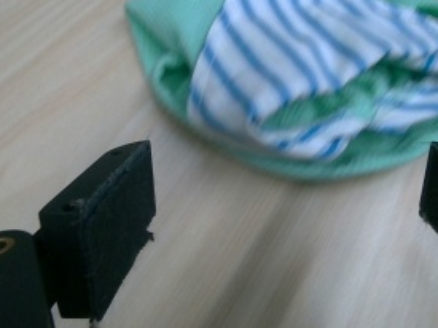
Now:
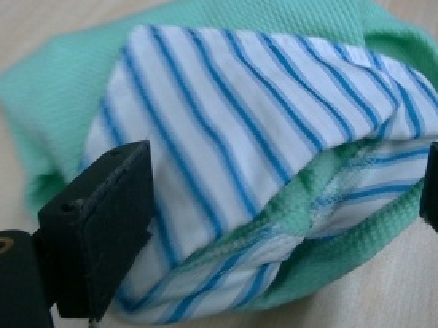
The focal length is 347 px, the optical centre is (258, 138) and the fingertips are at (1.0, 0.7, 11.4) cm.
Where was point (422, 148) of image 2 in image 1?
out of view
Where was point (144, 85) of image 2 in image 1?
[252, 6]
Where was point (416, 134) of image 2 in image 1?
out of view
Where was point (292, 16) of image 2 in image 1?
out of view
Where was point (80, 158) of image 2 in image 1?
[201, 48]
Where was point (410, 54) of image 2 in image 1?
out of view
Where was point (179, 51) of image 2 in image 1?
out of view
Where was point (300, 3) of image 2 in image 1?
out of view
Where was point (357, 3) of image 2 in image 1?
out of view
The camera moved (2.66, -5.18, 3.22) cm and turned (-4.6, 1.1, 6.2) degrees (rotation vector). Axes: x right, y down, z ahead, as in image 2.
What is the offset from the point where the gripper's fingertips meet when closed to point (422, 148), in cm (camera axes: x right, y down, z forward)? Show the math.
Same point in image 1: out of view, so can't triangulate
Depth by eye ≈ 11.7 cm
Right of the camera = (x − centre x) × depth ÷ focal length = (422 − 258) × 11.7 ÷ 347 = 5.5 cm
Down from the camera = (y − centre y) × depth ÷ focal length = (148 − 138) × 11.7 ÷ 347 = 0.3 cm
Offset = (right, down, depth) − fingertips = (5.5, 0.3, 11.7) − (1.0, 0.7, 11.4) = (4.5, -0.4, 0.3) cm
Between the fingers? maybe
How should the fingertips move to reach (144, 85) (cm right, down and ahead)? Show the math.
Same point in image 1: (252, 6)
Lens distortion: small
Corrected for the turn = (252, 6) rotated by (4.6, -1.1, -6.2) degrees = (229, -25)
Shift in y = -25 − 85 = -110 px
Pixels from centre = -25 − 138 = -163 px
Depth = (focal length × move down − pixels from centre × move ahead) ÷ shift = (347 × (-5.18) − (-163) × 3.22) ÷ (-110) = (-1797.46 − (-524.86)) ÷ (-110) = -1272.6 ÷ (-110) = 11.6 cm
Right of the camera = (x − centre x) × depth ÷ focal length = (144 − 258) × 11.6 ÷ 347 = -3.8 cm
Down from the camera = (y − centre y) × depth ÷ focal length = (85 − 138) × 11.6 ÷ 347 = -1.8 cm
Offset = (right, down, depth) − fingertips = (-3.8, -1.8, 11.6) − (1.0, 0.7, 11.4) = (-4.8, -2.5, 0.2) cm
Between the fingers? no
